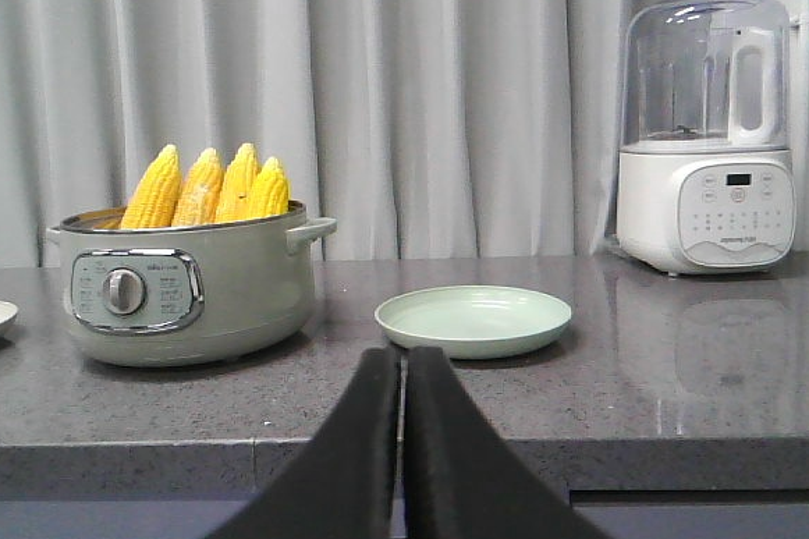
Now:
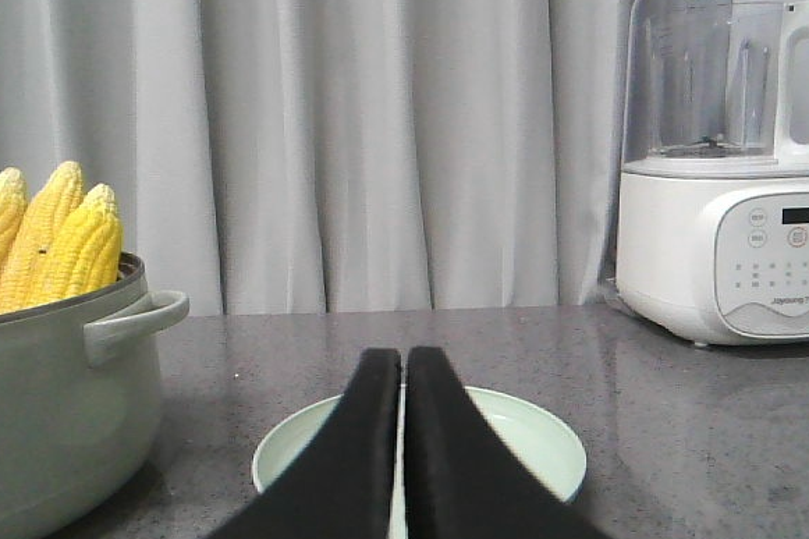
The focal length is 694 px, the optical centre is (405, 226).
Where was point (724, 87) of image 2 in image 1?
[694, 88]
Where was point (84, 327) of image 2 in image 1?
[285, 232]
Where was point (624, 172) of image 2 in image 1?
[622, 152]
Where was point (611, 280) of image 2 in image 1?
[614, 235]
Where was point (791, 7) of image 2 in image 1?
[739, 32]
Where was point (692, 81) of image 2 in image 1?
[671, 84]
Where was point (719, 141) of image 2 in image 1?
[692, 128]
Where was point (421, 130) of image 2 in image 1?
[470, 122]
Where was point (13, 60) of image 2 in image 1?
[175, 73]
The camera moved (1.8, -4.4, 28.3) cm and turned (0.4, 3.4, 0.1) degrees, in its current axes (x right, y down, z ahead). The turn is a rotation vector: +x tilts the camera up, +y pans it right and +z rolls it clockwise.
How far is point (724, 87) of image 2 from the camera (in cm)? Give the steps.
In image 1: (694, 88)
Lens distortion: small
Corrected for the turn = (694, 88) rotated by (-0.4, -3.4, -0.1) degrees = (646, 96)
Parallax in x = 646 - 724 = -78 px
Pixels from centre = 646 - 405 = 241 px
Depth = (focal length · move right - pixels from centre · move ahead) / parallax = (694 · 1.8 - 241 · 28.3) / (-78) = (1249.2 - 6820.3) / (-78) = -5571.1 / (-78) = 71.4 cm
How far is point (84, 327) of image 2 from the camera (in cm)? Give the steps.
In image 1: (285, 232)
Lens distortion: small
Corrected for the turn = (285, 232) rotated by (-0.4, -3.4, -0.1) degrees = (242, 237)
Parallax in x = 242 - 84 = 158 px
Pixels from centre = 242 - 405 = -163 px
Depth = (focal length · move right - pixels from centre · move ahead) / parallax = (694 · 1.8 - (-163) · 28.3) / 158 = (1249.2 - (-4612.9)) / 158 = 5862.1 / 158 = 37.1 cm
